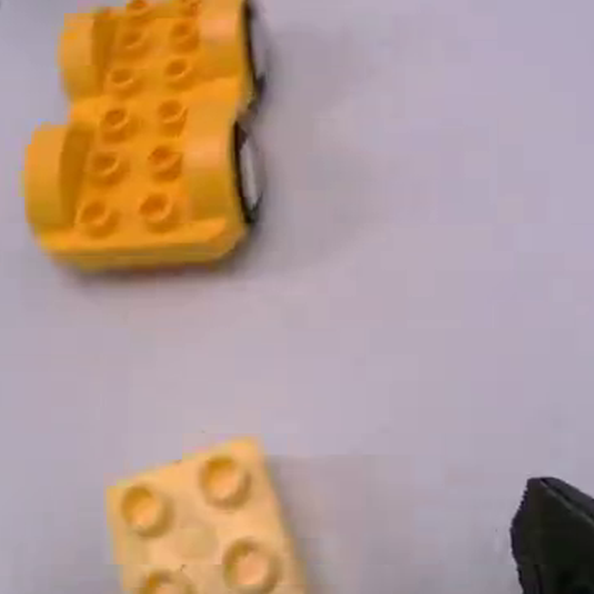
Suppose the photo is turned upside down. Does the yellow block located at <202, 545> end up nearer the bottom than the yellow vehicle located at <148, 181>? No
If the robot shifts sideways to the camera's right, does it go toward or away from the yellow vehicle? Away from
